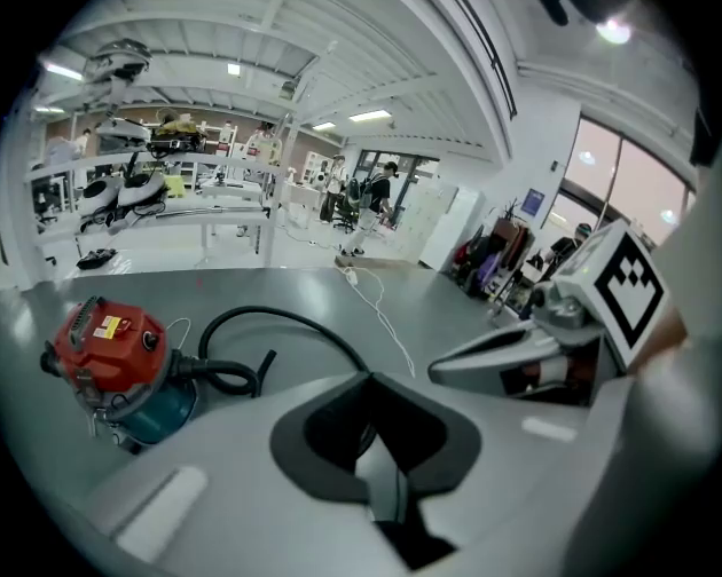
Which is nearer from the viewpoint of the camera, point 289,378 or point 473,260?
point 289,378

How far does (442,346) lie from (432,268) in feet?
6.952

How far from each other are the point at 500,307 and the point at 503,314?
5.19 inches

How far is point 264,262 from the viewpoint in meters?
1.262

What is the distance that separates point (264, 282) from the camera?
111.7 cm

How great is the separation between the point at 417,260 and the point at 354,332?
2615 millimetres

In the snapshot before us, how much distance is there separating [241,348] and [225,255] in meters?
1.151

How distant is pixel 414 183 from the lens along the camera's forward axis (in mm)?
3932

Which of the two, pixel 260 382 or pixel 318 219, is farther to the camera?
pixel 318 219

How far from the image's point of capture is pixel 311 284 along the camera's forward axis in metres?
1.293

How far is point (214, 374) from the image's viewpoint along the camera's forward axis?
524 mm

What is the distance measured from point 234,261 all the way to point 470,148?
4.274 metres

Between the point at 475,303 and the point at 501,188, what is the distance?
2125mm

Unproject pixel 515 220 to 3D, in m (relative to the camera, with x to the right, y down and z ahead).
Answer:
(2.323, -1.034, 1.971)

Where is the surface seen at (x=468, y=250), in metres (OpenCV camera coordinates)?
(1.796, -0.646, 2.581)

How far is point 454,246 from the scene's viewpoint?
272.6 centimetres

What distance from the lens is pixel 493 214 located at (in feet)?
7.135

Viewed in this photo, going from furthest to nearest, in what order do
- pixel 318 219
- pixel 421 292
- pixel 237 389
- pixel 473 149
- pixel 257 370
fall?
pixel 318 219
pixel 473 149
pixel 421 292
pixel 257 370
pixel 237 389

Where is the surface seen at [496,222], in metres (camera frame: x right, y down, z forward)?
(1.982, -0.968, 2.036)

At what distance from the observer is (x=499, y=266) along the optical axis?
2245 mm

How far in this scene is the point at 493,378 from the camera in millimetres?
96

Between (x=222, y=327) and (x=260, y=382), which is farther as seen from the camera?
(x=222, y=327)

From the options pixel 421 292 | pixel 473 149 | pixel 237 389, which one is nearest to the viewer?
pixel 237 389
